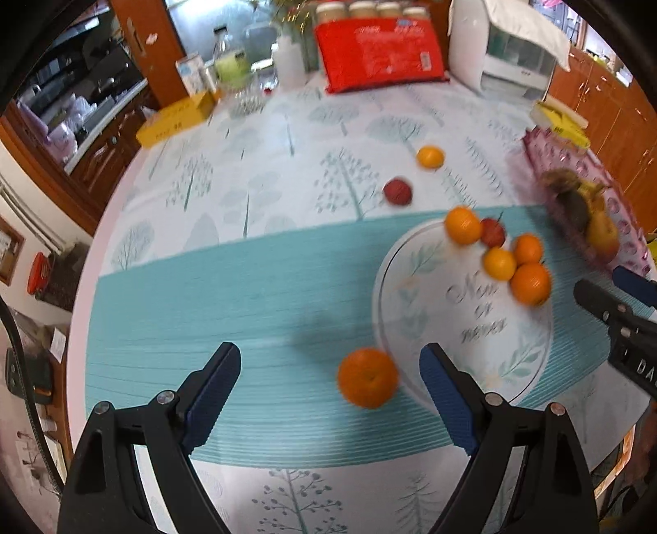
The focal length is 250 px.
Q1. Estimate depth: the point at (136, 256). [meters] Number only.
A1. 0.280

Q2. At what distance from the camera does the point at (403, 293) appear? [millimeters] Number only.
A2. 220

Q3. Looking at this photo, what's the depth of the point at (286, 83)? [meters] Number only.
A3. 0.421

